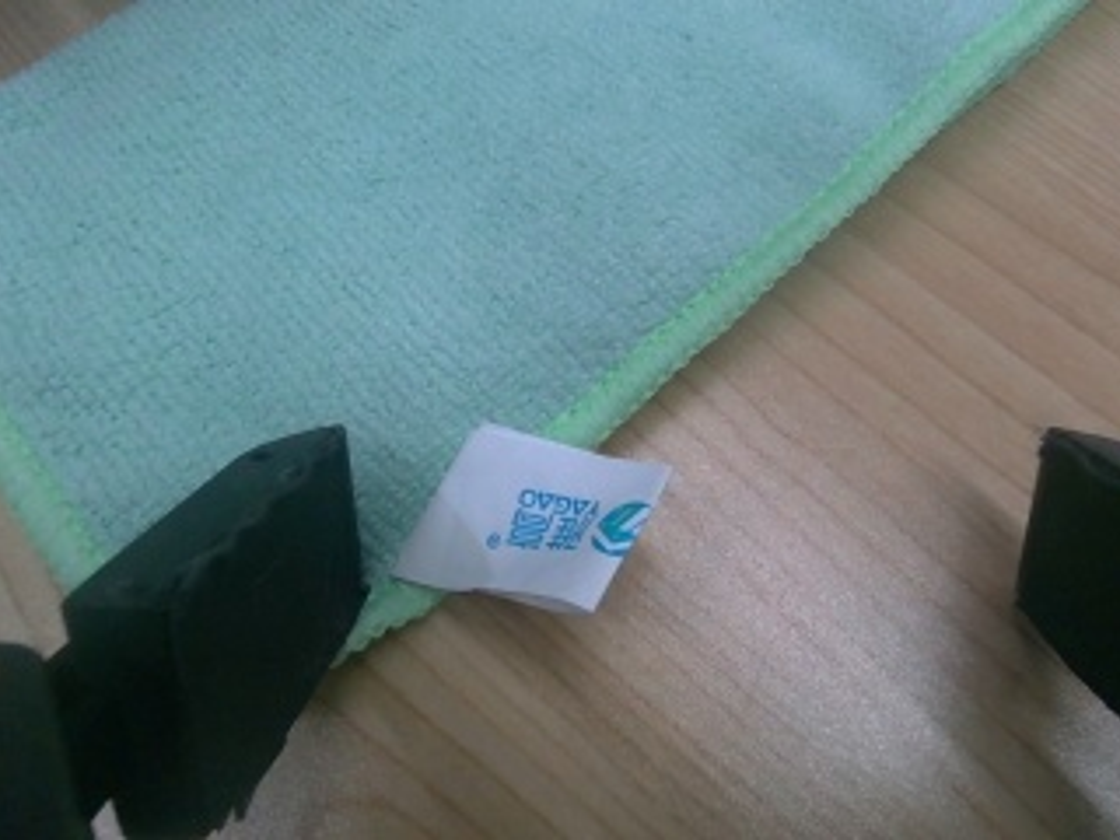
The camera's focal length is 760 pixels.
Which of the towel at <404, 218> and the little white care tag at <544, 505> is at the front, depth-wise?
Options: the little white care tag | the towel
=> the little white care tag
How wide is the little white care tag at <544, 505> from the gripper's point of view?
Options: 23 cm | 11 cm | 5 cm | 3 cm
=> 3 cm
